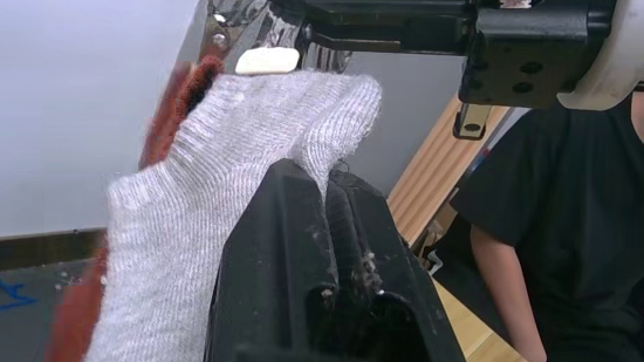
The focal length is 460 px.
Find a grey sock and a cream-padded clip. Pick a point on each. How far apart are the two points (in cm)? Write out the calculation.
Grey sock: pixel (177, 210), depth ≈ 11.2 cm
Cream-padded clip: pixel (262, 60), depth ≈ 13.6 cm
Gap across the image ≈ 4.6 cm
Depth gap = 13.6 - 11.2 = 2.4 cm
Straight-line distance = sqrt(gap across the image^2 + depth gap^2) = sqrt(4.6^2 + 2.4^2) = 5.2 cm
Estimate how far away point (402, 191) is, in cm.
48.7
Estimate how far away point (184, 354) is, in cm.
8.4
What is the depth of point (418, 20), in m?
0.13
